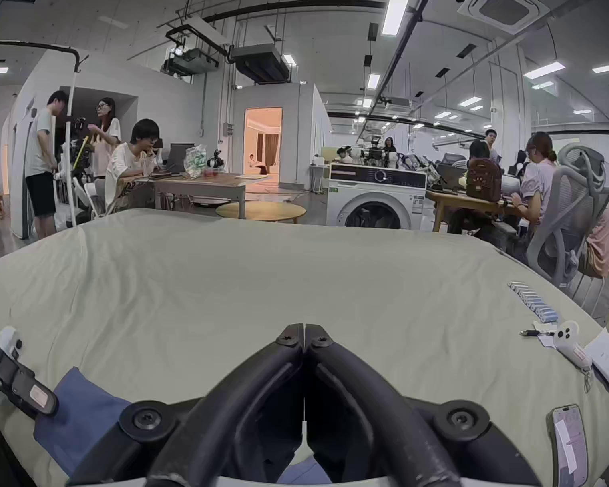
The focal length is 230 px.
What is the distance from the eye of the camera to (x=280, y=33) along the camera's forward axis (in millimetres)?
4649

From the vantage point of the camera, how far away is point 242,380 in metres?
0.067

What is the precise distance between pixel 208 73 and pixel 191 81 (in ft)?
1.802

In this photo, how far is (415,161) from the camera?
1.414m

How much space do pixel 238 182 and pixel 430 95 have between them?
860.4 centimetres

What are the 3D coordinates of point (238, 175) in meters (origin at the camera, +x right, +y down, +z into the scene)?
(-0.426, -0.428, 1.369)

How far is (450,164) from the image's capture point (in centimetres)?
199.7

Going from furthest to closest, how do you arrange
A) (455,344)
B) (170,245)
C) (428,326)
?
(170,245)
(428,326)
(455,344)

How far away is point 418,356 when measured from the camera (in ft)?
1.005

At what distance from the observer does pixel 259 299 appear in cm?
44.9

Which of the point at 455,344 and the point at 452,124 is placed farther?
the point at 452,124

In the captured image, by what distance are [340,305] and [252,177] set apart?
1.062 m

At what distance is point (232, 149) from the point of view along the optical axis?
5964 millimetres

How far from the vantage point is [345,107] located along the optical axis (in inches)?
268.57

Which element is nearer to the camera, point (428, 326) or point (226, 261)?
point (428, 326)

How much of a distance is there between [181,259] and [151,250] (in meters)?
0.138

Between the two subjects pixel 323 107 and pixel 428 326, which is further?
pixel 323 107

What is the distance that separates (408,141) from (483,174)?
6762mm

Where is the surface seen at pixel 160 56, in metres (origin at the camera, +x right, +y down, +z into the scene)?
(-3.654, -4.610, 3.600)

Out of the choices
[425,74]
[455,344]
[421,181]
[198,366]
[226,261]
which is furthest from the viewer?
[425,74]

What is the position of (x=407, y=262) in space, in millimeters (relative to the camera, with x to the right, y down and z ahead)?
(317, 63, 657)

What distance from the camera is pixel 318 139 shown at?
6339mm

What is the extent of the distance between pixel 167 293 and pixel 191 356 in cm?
19.7
